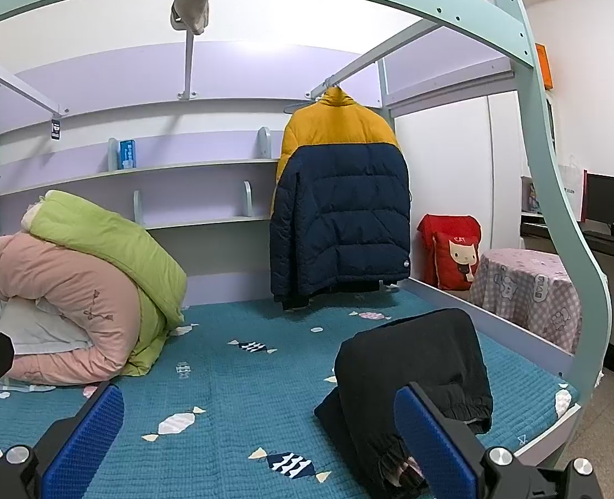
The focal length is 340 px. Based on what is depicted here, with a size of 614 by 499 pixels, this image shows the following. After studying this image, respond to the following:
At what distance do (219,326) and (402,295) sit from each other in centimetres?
85.3

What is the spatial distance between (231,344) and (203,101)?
98.2cm

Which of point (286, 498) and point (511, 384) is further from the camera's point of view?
point (511, 384)

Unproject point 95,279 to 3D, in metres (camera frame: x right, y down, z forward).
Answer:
(-0.530, 0.063, 0.722)

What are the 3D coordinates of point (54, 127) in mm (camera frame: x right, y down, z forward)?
(-999, -548, 1026)

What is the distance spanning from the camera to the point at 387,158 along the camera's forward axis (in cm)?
118.4

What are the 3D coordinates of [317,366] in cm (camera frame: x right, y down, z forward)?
(3.7, 34.5, 95.7)

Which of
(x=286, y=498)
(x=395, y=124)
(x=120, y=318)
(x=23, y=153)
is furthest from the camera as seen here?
(x=395, y=124)

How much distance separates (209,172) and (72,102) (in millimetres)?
715

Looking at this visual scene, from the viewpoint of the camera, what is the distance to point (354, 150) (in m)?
1.170

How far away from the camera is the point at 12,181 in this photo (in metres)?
1.036

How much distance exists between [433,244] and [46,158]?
6.157 feet

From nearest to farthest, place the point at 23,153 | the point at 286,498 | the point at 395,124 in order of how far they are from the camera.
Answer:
the point at 286,498 < the point at 23,153 < the point at 395,124

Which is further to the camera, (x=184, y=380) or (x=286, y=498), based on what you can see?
(x=184, y=380)

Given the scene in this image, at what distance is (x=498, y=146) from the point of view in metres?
1.852

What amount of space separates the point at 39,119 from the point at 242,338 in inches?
51.29

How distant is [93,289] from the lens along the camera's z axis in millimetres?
715

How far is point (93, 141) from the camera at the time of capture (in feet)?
3.757

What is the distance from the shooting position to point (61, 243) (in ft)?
2.271

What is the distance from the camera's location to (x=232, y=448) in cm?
61.3

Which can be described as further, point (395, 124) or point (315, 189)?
point (395, 124)

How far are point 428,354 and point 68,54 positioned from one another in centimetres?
170.7

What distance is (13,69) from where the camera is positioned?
0.923m
